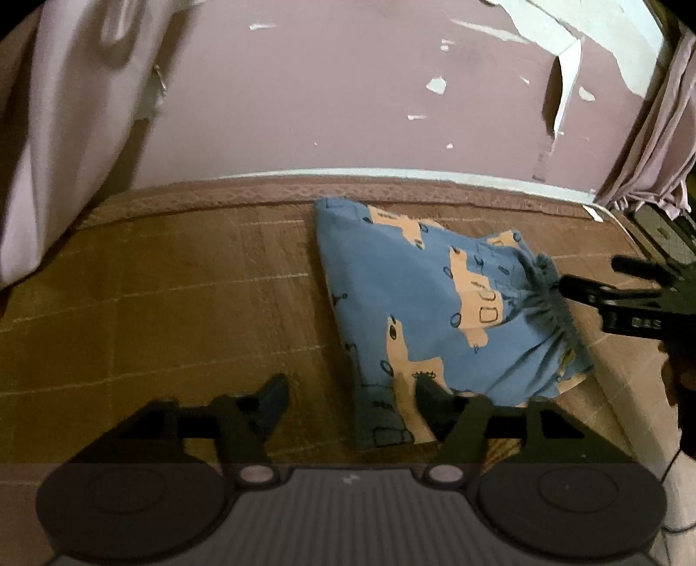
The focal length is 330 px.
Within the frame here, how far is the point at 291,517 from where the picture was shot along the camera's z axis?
0.146 ft

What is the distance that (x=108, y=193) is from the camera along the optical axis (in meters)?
0.260

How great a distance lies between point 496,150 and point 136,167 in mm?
492

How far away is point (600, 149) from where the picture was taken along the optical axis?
1.596 ft

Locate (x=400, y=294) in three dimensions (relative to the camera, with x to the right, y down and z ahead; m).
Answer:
(0.030, -0.002, 0.200)

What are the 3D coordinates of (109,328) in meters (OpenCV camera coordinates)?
(-0.164, 0.020, 0.167)

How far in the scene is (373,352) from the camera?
0.565 ft

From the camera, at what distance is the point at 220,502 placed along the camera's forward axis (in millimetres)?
46

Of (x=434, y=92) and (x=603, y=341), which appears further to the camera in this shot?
(x=434, y=92)

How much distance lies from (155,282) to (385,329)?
16.5 centimetres

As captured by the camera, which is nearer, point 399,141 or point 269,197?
point 269,197

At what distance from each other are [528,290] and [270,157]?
299mm

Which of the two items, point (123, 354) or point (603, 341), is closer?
point (123, 354)

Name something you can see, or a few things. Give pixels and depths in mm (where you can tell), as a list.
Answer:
- gathered grey waistband [552,300]: 235 mm
- brown woven mat [174,304]: 193 mm
- pants [417,300]: 202 mm
- pink wall [348,87]: 294 mm
- pale curtain [65,109]

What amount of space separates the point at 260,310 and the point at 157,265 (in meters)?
0.094

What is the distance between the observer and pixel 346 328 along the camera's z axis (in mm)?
182

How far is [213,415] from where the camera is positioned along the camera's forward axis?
81 mm

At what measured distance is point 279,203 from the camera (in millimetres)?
285
